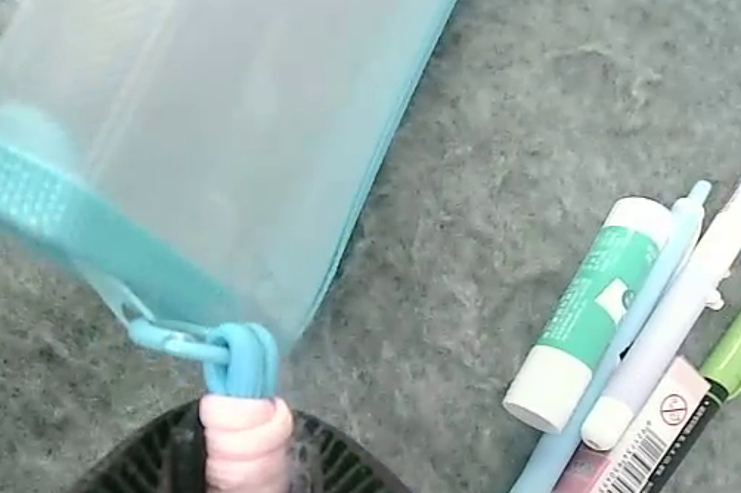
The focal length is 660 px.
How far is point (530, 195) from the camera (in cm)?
23.2
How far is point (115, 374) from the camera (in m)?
0.207
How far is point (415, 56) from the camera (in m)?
0.219
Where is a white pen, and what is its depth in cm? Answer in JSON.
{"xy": [678, 312], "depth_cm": 21.8}
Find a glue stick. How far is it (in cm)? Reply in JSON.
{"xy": [549, 385], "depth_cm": 20.7}
